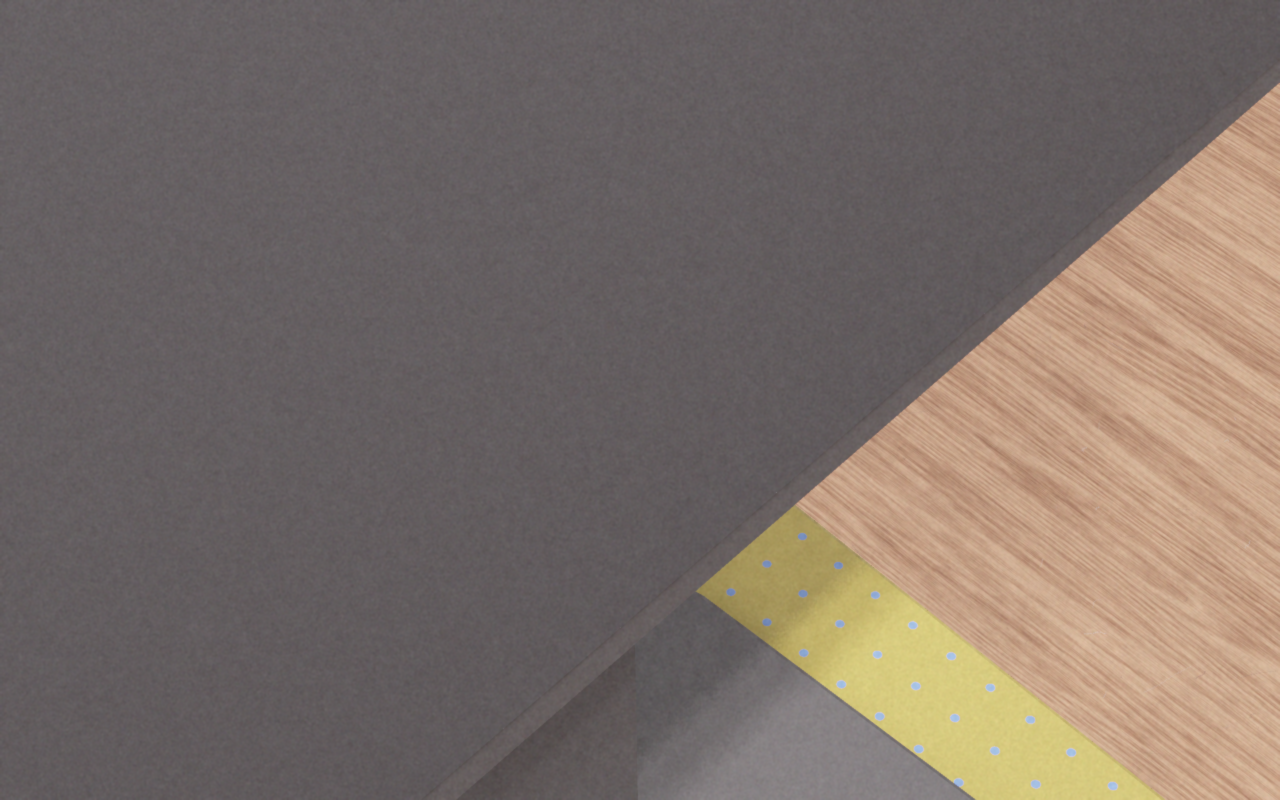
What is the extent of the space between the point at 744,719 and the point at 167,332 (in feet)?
1.119

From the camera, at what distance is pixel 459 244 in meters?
0.383

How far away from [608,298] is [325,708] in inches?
3.39

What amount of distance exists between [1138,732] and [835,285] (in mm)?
1216

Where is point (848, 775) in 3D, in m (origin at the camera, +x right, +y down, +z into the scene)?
(0.054, 0.097, 0.644)

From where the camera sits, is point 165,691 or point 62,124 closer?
point 62,124

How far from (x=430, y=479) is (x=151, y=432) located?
0.239 ft

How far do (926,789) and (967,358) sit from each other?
1.243 metres

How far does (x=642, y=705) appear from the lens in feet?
2.161

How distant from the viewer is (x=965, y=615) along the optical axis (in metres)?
1.710

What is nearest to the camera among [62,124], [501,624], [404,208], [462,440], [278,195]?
[62,124]

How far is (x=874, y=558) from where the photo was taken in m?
1.743

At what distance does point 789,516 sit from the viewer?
713 millimetres

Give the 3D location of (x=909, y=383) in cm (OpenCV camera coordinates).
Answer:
(5.9, -0.4, 54.6)

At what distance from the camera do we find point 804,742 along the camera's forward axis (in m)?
0.651

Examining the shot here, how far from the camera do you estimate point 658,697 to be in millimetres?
660

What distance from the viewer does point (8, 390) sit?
1.058 feet

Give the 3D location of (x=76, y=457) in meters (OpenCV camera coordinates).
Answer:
(-0.077, 0.008, 0.341)

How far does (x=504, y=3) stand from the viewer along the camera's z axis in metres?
0.359

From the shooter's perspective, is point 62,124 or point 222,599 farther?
point 222,599

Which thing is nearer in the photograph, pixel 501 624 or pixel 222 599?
pixel 222 599

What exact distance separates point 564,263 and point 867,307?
115mm

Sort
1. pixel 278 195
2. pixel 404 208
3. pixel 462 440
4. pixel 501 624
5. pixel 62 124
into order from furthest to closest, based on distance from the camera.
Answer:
pixel 501 624 → pixel 462 440 → pixel 404 208 → pixel 278 195 → pixel 62 124
